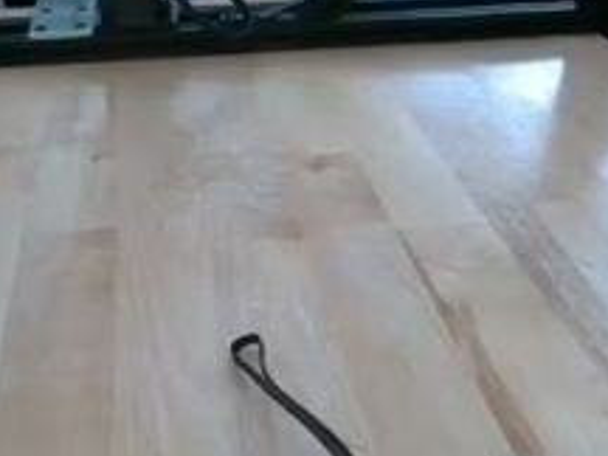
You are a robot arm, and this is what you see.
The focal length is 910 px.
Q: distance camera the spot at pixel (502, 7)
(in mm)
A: 767
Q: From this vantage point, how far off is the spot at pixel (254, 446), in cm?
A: 32.1
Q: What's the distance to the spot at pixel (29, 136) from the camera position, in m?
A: 0.571
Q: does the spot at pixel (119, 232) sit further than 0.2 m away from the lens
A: Yes
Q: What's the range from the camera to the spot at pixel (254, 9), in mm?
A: 740
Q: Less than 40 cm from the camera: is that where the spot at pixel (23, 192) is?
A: No
